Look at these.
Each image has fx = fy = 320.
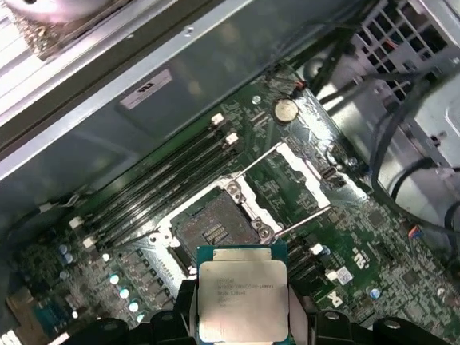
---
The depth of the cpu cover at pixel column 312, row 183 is 27.9 centimeters.
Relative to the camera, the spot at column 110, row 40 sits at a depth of 31.0 centimeters.
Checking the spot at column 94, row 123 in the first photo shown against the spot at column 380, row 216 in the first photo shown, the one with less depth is the spot at column 94, row 123 in the first photo shown.
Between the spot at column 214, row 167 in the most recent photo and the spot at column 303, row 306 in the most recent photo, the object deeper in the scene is the spot at column 214, row 167 in the most recent photo.
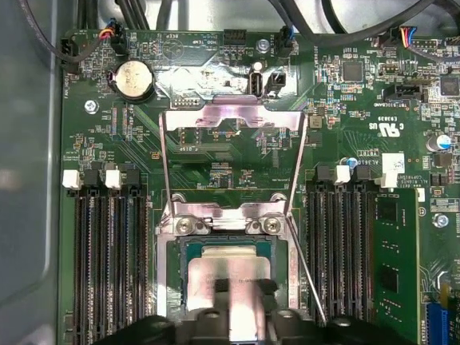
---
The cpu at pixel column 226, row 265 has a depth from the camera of 16.3 centimeters.
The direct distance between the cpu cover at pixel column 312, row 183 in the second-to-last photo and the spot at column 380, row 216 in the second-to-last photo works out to 6.6 centimeters.
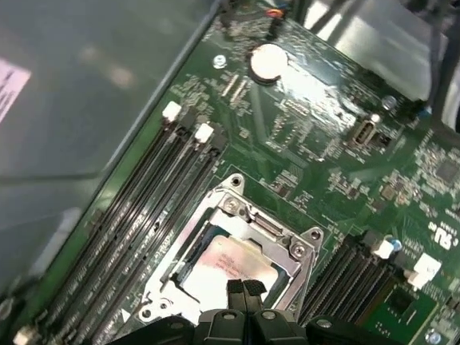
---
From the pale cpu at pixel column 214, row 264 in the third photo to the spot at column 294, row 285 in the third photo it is 4.9 centimeters.
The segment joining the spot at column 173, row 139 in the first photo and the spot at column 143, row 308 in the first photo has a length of 15.0 centimeters.
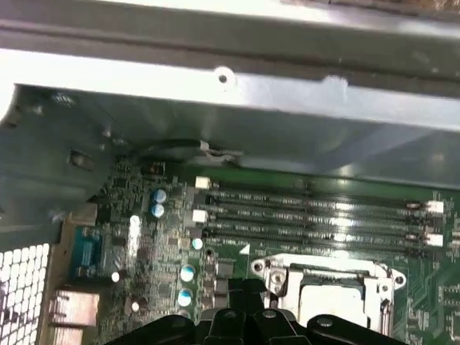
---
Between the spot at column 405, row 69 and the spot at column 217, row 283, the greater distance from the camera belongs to the spot at column 217, row 283.
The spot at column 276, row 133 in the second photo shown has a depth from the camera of 17.1 centimeters.
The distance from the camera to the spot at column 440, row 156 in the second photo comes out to 17.9 centimeters.
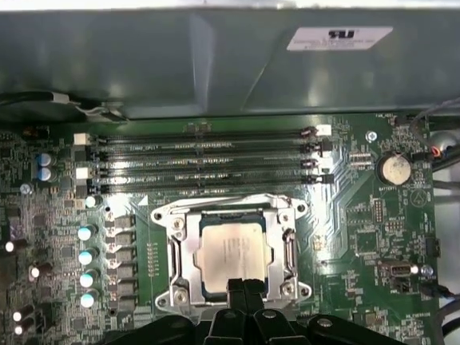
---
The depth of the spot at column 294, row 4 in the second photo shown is 14.4 centimeters.
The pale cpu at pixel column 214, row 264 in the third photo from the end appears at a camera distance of 17.8 centimeters.
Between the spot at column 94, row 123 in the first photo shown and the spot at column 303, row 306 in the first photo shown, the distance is 13.5 centimeters.
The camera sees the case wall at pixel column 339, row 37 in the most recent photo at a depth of 10.3 centimeters.
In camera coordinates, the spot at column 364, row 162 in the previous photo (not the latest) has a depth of 16.6 centimeters.
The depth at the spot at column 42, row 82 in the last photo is 13.7 centimeters.
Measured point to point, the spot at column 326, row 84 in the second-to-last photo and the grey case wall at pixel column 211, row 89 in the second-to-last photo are 2.4 centimeters apart.
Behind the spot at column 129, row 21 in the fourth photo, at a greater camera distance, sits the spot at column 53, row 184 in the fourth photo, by 5.3 centimeters.
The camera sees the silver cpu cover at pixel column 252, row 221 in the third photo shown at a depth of 17.9 centimeters.
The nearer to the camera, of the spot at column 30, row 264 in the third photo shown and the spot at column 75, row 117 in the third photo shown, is the spot at column 75, row 117 in the third photo shown.
